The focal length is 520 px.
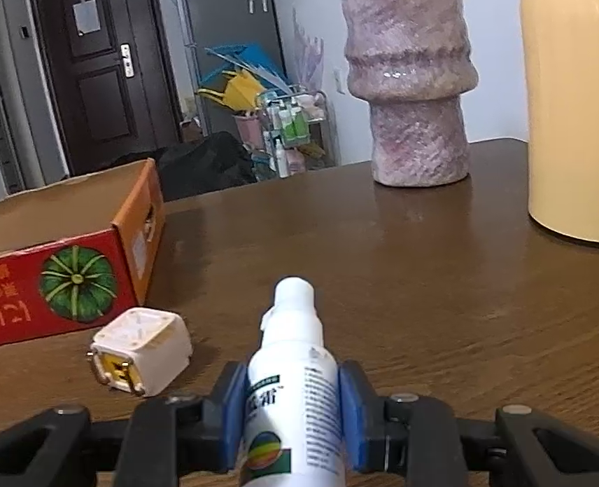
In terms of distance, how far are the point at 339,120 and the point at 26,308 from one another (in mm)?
1735

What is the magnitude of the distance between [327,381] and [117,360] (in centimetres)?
18.4

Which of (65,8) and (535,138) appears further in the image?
(65,8)

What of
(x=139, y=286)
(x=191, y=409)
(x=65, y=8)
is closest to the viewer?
(x=191, y=409)

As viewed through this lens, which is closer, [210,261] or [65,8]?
[210,261]

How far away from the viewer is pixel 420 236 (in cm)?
42.0

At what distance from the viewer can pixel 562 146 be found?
1.139 feet

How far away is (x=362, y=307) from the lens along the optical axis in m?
0.330

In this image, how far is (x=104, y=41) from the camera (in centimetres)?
425.1

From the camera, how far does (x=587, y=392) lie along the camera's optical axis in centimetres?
21.8

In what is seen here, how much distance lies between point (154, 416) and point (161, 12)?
4839mm

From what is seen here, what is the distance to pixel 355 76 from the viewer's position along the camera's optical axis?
520 mm

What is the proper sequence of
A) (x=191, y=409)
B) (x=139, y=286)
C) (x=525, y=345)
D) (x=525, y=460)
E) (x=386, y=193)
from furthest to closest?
(x=386, y=193) → (x=139, y=286) → (x=525, y=345) → (x=191, y=409) → (x=525, y=460)

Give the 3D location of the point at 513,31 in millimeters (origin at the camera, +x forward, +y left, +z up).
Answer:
(749, -350, 346)

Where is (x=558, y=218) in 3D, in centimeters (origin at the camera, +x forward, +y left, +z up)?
(37.0, -20.1, 2.0)

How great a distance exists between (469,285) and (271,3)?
9.482 feet

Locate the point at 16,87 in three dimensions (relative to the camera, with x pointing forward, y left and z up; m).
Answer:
(3.567, 2.239, 1.247)

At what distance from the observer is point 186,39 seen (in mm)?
2851

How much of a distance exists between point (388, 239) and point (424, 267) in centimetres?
6.2

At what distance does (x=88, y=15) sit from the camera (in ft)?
13.556

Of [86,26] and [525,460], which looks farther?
[86,26]

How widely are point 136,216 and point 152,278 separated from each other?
0.059 meters

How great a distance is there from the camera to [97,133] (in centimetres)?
451.2
